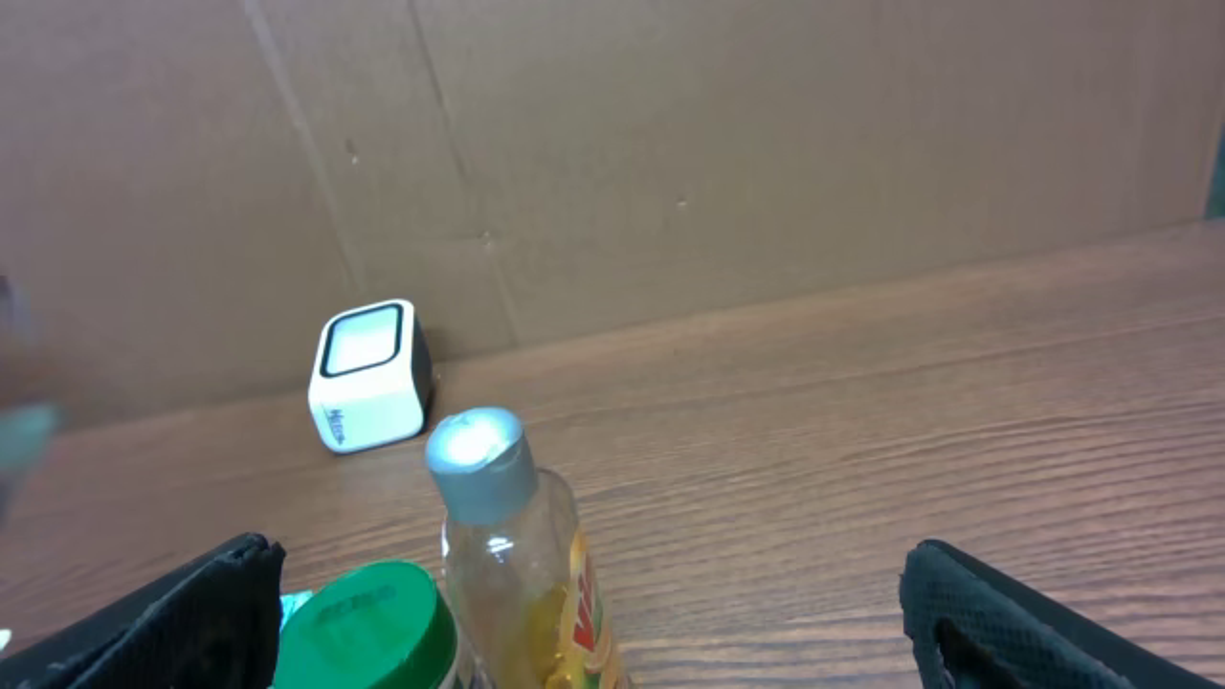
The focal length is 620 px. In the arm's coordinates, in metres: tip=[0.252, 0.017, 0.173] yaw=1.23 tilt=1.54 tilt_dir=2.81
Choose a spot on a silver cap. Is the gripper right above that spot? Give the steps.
Silver cap: pixel (479, 456)
Spot straight below the gripper: below the picture
Offset right in the picture ≈ -0.045 m
Offset up in the picture ≈ 0.079 m
Picture right, in the arm's axes = (cos(yaw), sin(yaw)) = (cos(1.23), sin(1.23)) = (0.334, 0.942)
Picture up, in the arm's axes = (-sin(yaw), cos(yaw)) = (-0.942, 0.334)
Move = offset right × picture right + offset up × picture up = -0.045 × (0.334, 0.942) + 0.079 × (-0.942, 0.334) = (-0.089, -0.016) m
Goal = tip + move = (0.252, 0.017) + (-0.089, -0.016) = (0.163, 0.001) m
Distance to move = √((-0.089)² + (-0.016)²) = 0.090 m
Lined up (within 0.02 m)? 0.090 ≥ 0.02, so no
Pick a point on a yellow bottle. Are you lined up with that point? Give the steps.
Yellow bottle: pixel (517, 561)
Spot straight below the gripper: below the picture
Offset right in the picture ≈ -0.043 m
Offset up in the picture ≈ 0.073 m
Picture right, in the arm's axes = (cos(yaw), sin(yaw)) = (cos(1.23), sin(1.23)) = (0.334, 0.942)
Picture up, in the arm's axes = (-sin(yaw), cos(yaw)) = (-0.942, 0.334)
Move = offset right × picture right + offset up × picture up = -0.043 × (0.334, 0.942) + 0.073 × (-0.942, 0.334) = (-0.083, -0.016) m
Goal = tip + move = (0.252, 0.017) + (-0.083, -0.016) = (0.169, 0.001) m
Distance to move = √((-0.083)² + (-0.016)²) = 0.085 m
Lined up (within 0.02 m)? 0.085 ≥ 0.02, so no
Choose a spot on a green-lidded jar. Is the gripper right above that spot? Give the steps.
Green-lidded jar: pixel (368, 638)
Spot straight below the gripper: below the picture
Offset right in the picture ≈ -0.117 m
Offset up in the picture ≈ 0.089 m
Picture right, in the arm's axes = (cos(yaw), sin(yaw)) = (cos(1.23), sin(1.23)) = (0.334, 0.942)
Picture up, in the arm's axes = (-sin(yaw), cos(yaw)) = (-0.942, 0.334)
Move = offset right × picture right + offset up × picture up = -0.117 × (0.334, 0.942) + 0.089 × (-0.942, 0.334) = (-0.123, -0.080) m
Goal = tip + move = (0.252, 0.017) + (-0.123, -0.080) = (0.129, -0.063) m
Distance to move = √((-0.123)² + (-0.080)²) = 0.147 m
Lined up (within 0.02 m)? 0.147 ≥ 0.02, so no
